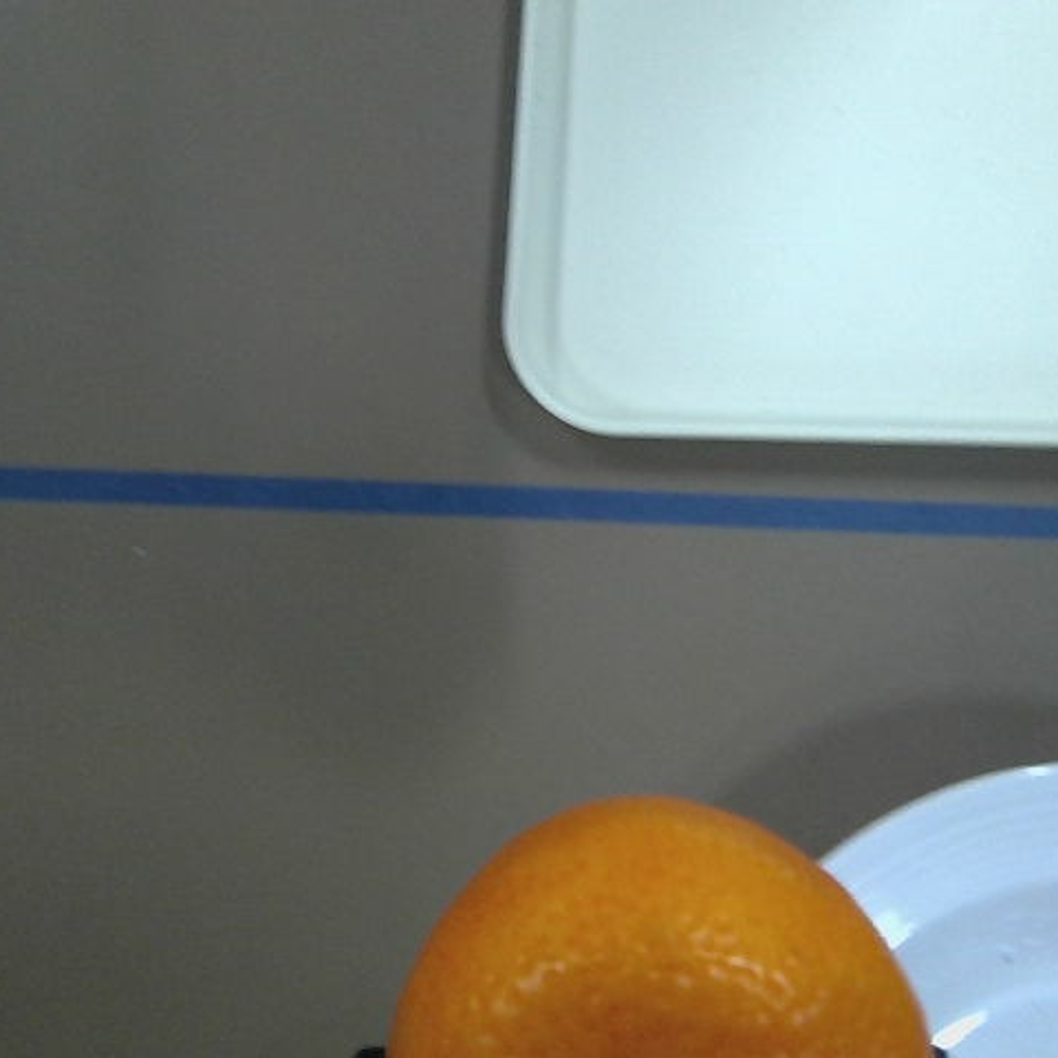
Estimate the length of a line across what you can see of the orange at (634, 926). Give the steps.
True size ≈ 7.4 cm
Edge pixels: (435, 926), (871, 926)
Size in the image = 871 - 435 = 436 px
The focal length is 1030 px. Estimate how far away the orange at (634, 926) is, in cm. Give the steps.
Distance from the camera = focal length × true size / size in the image = 1030 × 7.4 / 436 = 17.5 cm
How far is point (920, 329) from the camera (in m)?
0.32
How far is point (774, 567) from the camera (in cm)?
30.4
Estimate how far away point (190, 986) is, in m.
0.28
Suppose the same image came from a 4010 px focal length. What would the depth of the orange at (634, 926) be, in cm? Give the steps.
Distance from the camera = focal length × true size / size in the image = 4010 × 7.4 / 436 = 68.1 cm
